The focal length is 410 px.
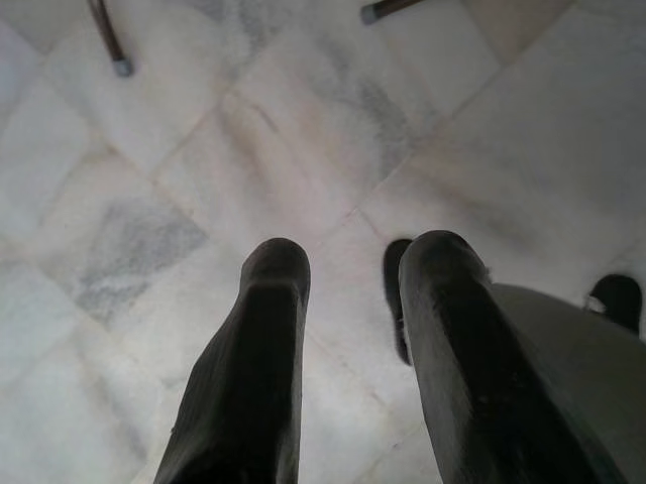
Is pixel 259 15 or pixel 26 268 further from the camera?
pixel 26 268

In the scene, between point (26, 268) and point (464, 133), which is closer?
point (464, 133)

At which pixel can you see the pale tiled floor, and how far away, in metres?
[151, 183], 0.622 metres

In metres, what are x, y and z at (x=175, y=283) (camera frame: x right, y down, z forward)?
(-0.231, 0.067, 0.628)

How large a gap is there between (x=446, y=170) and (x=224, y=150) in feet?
1.057

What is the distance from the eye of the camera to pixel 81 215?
637 millimetres

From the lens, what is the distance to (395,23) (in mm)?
574

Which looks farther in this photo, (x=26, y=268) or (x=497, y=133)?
(x=26, y=268)

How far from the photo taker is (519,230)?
578 millimetres

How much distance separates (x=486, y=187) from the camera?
22.75 inches

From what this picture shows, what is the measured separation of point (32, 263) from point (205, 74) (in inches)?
15.94

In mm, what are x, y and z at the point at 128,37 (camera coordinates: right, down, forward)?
(-294, -300, 609)

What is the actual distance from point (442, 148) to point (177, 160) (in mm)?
388

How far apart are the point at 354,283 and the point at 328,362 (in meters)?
0.125

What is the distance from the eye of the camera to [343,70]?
585 mm

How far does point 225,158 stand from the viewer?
0.609m

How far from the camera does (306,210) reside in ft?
1.980

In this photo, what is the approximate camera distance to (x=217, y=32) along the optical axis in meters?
0.597
